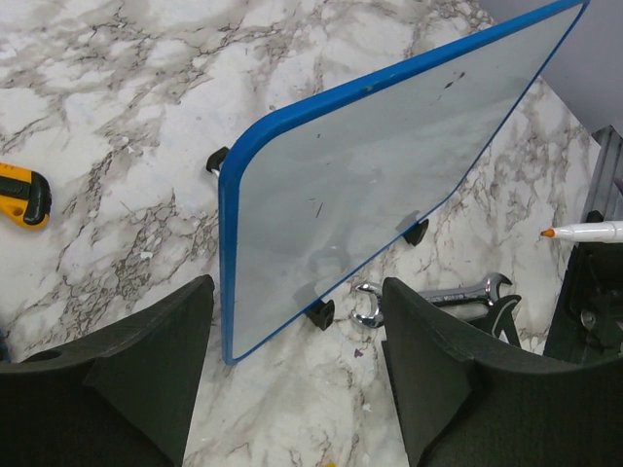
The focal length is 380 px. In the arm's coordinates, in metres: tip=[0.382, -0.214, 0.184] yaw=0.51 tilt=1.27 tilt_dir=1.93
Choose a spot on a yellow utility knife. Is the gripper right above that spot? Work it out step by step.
Yellow utility knife: at (24, 189)
Spot straight below the gripper: (247, 314)
Gap right in the image ≈ -0.134 m
Gap up in the image ≈ 0.082 m
Image right, in the arm's axes = (cos(yaw), sin(yaw)) = (cos(0.51), sin(0.51)) = (0.873, 0.488)
Image up, in the arm's axes = (-sin(yaw), cos(yaw)) = (-0.488, 0.873)
Move = gap right * image right + gap up * image up = -0.134 * (0.873, 0.488) + 0.082 * (-0.488, 0.873) = (-0.157, 0.006) m
Target = tip + move = (0.382, -0.214) + (-0.157, 0.006) = (0.225, -0.208) m
Distance to move = sqrt((-0.157)^2 + 0.006^2) = 0.157 m
Lined up (within 0.02 m)? 0.157 >= 0.02, so no
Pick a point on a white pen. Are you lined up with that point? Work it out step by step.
White pen: at (606, 233)
Spot straight below the gripper: (247, 314)
Gap right in the image ≈ 0.130 m
Gap up in the image ≈ 0.027 m
Image right, in the arm's axes = (cos(yaw), sin(yaw)) = (cos(0.51), sin(0.51)) = (0.873, 0.488)
Image up, in the arm's axes = (-sin(yaw), cos(yaw)) = (-0.488, 0.873)
Move = gap right * image right + gap up * image up = 0.130 * (0.873, 0.488) + 0.027 * (-0.488, 0.873) = (0.100, 0.087) m
Target = tip + move = (0.382, -0.214) + (0.100, 0.087) = (0.482, -0.127) m
Distance to move = sqrt(0.100^2 + 0.087^2) = 0.133 m
Lined up (within 0.02 m)? 0.133 >= 0.02, so no
